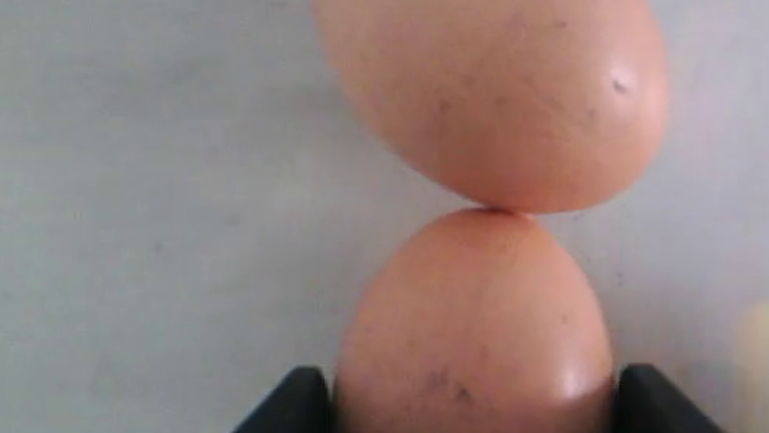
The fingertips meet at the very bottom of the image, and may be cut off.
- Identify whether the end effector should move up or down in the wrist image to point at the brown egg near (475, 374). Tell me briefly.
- Looks like up.
